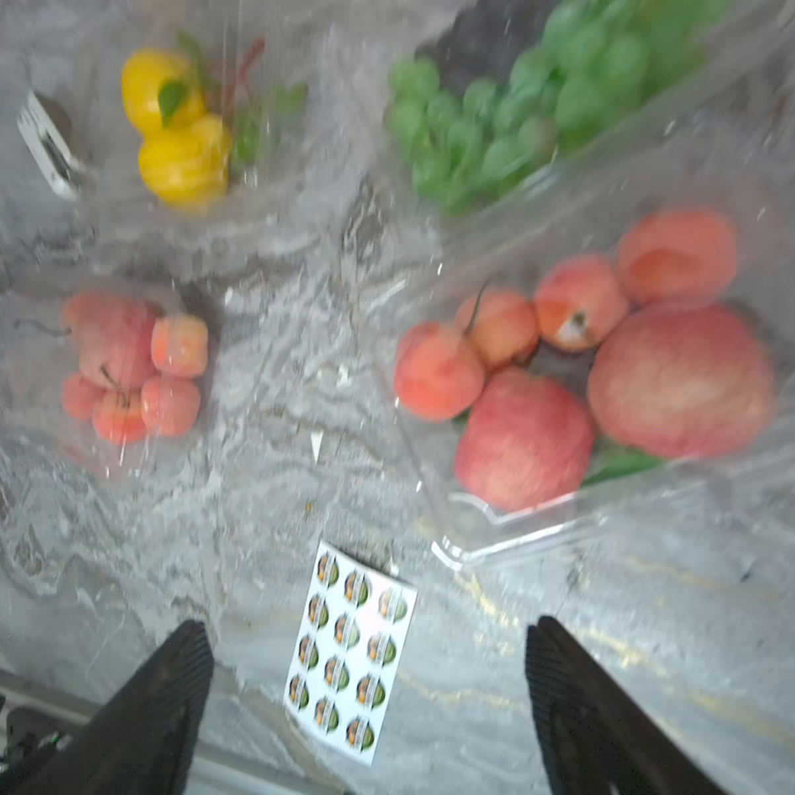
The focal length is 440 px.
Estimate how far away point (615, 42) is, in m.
0.185
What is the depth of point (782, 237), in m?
0.208
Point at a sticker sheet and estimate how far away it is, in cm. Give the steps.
Pixel: (354, 619)
Edge pixels: (325, 743), (368, 567)
Span in pixels = √((368 − 325)² + (743 − 567)²) = 181 px
Real span ≈ 12.4 cm
Depth = focal length × real span ÷ span in pixels = 440 × 12.4 ÷ 181 = 30.1 cm
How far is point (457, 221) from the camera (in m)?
0.279
